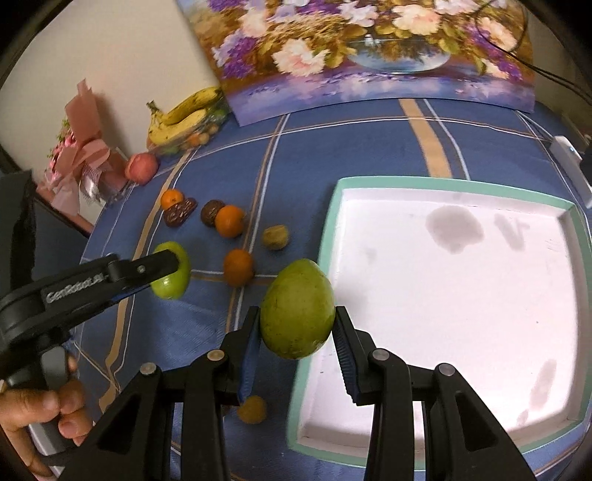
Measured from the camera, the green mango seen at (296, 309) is 4 inches away.
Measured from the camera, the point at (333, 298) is 4 inches away.
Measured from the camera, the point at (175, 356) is 8 inches away.
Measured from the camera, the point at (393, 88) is 10 inches away.
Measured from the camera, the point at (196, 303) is 9 inches away.
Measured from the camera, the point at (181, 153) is 17 inches away.
